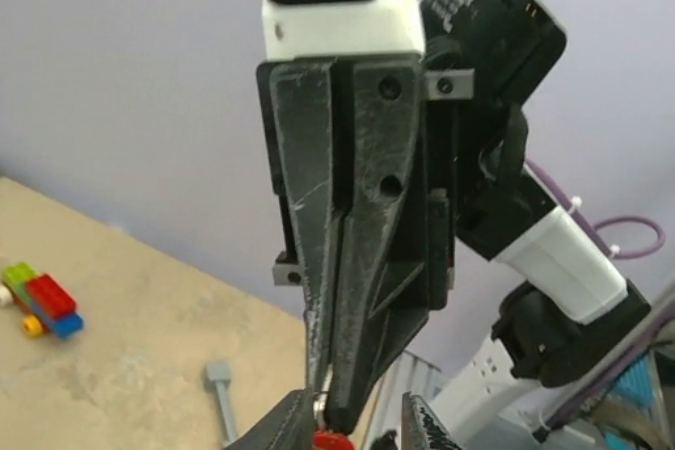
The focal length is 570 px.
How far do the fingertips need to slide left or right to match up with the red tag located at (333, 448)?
For the red tag located at (333, 448): 0.8 centimetres to the left.
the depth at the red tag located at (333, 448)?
Looks like 17.4 centimetres.
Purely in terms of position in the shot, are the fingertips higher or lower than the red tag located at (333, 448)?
The fingertips are higher in the shot.
